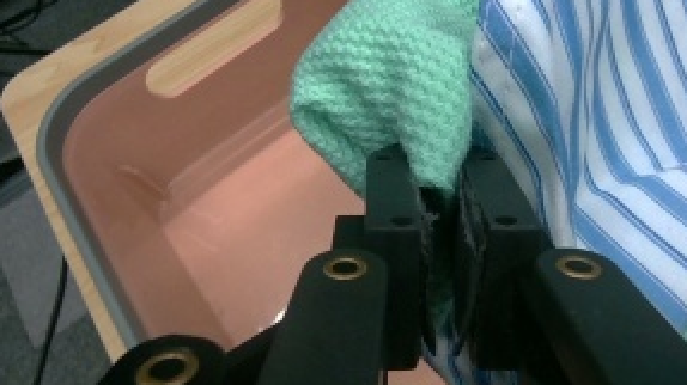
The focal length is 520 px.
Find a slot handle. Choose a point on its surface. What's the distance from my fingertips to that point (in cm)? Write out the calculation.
Where the fingertips would meet: at (439, 205), depth ≈ 11.2 cm
Slot handle: at (214, 44), depth ≈ 27.4 cm
Forward = object depth - fingertip depth = 27.4 - 11.2 = 16.2 cm
Right of the fingertips ≈ -10.4 cm
Down from the fingertips ≈ -8.3 cm
Total distance = √(forward² + right² + down²) = √(16.2² + (-10.4)² + (-8.3)²) = 21.0 cm
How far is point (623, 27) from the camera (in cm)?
11.0
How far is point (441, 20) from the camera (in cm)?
10.2
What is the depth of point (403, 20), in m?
0.10
